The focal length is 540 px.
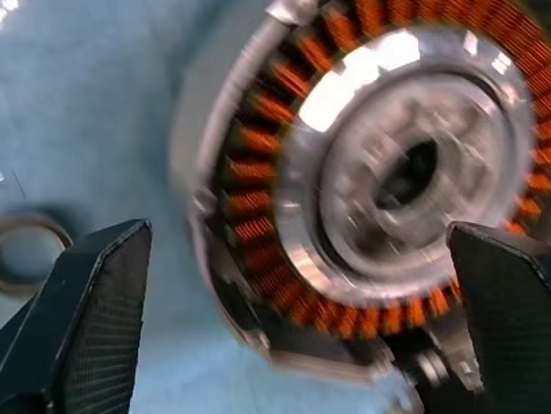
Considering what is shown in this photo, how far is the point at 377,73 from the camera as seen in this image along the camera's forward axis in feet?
0.309

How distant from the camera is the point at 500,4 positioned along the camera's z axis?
0.100 metres

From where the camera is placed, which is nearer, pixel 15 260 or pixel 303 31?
pixel 303 31

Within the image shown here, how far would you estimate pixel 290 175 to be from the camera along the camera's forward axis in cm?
9.6

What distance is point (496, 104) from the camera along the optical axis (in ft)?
0.347

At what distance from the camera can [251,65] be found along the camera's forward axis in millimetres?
83

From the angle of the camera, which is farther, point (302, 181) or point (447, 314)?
point (447, 314)

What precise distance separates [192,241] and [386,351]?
0.059 metres

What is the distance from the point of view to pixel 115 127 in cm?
10.5

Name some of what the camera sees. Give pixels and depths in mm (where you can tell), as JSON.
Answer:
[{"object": "small metal ring", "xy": [22, 252]}, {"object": "spoked rotor", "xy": [355, 181], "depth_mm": 101}]

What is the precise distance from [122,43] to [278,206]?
43mm

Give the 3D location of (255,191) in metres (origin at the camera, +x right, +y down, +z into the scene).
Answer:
(-0.004, -0.003, 0.096)

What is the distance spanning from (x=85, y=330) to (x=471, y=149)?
0.079 meters

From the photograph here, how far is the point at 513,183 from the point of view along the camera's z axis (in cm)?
11.6

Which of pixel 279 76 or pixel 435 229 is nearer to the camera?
pixel 279 76

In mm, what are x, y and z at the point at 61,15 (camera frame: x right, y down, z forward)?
(-39, -35, 94)

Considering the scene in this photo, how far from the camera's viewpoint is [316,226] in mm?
102

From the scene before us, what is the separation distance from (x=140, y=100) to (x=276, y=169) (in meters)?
0.032
